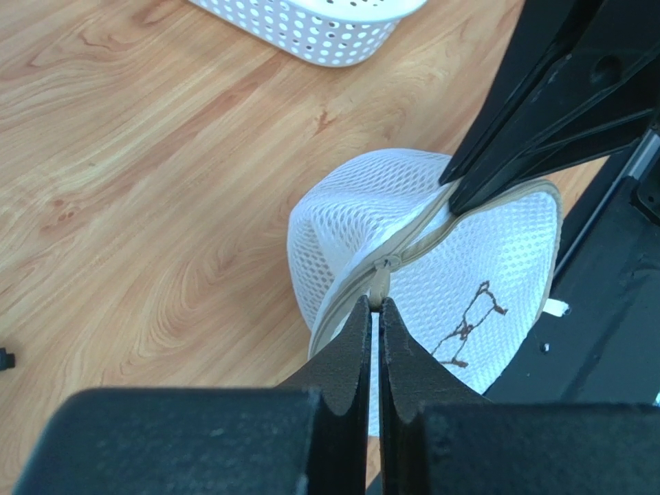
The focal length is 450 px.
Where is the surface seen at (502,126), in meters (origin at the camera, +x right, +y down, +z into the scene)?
(0.062, -0.044, 0.155)

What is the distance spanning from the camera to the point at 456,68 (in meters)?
0.398

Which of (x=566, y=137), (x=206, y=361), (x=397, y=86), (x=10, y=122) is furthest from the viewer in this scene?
(x=397, y=86)

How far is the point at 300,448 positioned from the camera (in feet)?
0.105

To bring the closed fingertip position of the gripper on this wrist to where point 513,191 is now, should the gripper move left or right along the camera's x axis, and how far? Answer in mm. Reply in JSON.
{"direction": "right", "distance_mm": 66}

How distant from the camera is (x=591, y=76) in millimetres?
124

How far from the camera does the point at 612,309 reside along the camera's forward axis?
346mm

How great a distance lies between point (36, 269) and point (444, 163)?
0.266m

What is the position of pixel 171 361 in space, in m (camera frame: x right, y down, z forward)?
(-0.101, 0.074, 0.298)

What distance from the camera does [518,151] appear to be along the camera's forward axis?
5.97 inches

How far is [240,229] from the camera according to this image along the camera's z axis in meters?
0.329

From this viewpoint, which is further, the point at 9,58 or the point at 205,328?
the point at 9,58

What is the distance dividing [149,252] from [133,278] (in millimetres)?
20

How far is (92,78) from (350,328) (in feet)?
1.078

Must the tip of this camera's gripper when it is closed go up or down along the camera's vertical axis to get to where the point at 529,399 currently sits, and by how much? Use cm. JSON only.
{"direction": "down", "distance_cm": 9.3}

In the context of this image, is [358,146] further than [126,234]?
Yes

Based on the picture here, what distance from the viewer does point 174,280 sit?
0.313 m

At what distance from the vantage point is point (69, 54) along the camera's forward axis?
0.351m

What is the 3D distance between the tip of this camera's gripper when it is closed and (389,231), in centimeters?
3.0

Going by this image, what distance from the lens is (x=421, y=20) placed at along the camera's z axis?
1.338 ft

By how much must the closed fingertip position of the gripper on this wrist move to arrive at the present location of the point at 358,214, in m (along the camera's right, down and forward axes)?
(-0.004, -0.033, 0.032)

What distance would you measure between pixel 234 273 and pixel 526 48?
23.7cm

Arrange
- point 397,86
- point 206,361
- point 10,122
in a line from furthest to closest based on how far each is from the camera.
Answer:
point 397,86 > point 10,122 > point 206,361

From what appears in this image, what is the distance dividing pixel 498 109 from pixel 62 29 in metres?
0.348

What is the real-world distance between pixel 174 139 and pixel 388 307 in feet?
0.873

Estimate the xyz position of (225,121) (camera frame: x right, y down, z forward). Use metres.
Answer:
(-0.079, -0.096, 0.352)

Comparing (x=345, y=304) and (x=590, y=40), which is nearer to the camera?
(x=590, y=40)
